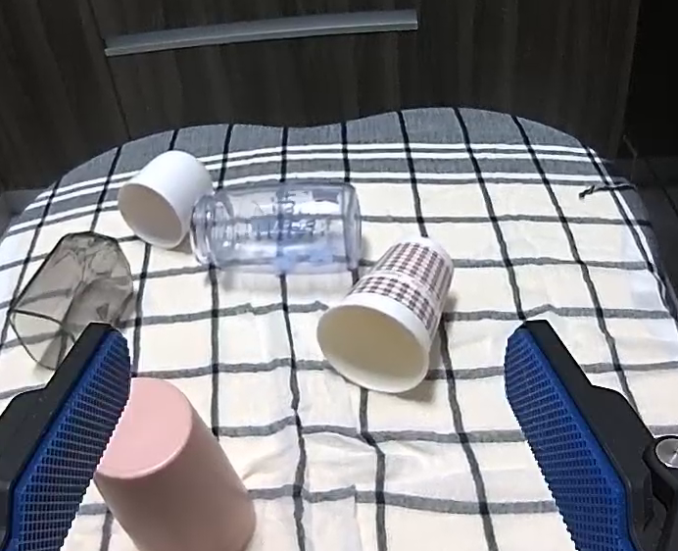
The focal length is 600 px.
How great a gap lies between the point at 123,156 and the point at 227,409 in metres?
0.35

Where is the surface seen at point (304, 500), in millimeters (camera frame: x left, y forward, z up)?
(19, 333, -131)

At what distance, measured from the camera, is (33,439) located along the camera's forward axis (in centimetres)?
8.2

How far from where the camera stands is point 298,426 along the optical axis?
1.216 ft

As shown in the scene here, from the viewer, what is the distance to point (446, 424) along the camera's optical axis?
0.37 m

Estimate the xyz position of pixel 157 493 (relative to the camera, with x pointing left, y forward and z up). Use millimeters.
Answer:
(79, 249, -100)

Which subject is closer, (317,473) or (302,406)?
(317,473)

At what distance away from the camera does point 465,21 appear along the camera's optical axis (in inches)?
38.02

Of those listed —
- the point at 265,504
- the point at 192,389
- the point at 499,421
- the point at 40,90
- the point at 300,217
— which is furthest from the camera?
the point at 40,90

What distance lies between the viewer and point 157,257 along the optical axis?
500mm

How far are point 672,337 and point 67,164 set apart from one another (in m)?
1.22

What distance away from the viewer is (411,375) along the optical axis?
14.52 inches

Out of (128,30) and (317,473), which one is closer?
(317,473)

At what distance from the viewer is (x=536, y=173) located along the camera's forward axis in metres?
0.53

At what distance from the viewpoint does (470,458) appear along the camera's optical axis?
0.35 metres

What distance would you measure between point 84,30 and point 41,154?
34.0 centimetres

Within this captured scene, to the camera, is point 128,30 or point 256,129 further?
point 128,30

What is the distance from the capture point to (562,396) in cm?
9.4

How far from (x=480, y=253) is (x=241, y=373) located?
0.20 m

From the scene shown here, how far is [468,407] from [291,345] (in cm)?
13.0

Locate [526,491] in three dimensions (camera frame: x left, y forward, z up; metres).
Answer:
(-0.108, 0.324, -0.128)

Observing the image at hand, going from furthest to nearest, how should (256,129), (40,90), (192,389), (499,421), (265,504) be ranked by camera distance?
(40,90) → (256,129) → (192,389) → (499,421) → (265,504)
